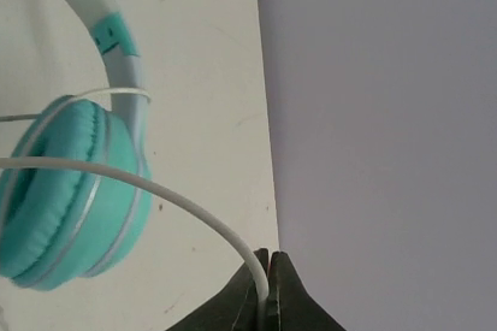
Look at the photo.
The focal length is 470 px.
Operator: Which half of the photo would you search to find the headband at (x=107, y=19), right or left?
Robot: left
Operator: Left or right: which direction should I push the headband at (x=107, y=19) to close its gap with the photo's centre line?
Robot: right
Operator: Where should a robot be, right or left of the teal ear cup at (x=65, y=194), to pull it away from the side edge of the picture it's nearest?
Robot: right
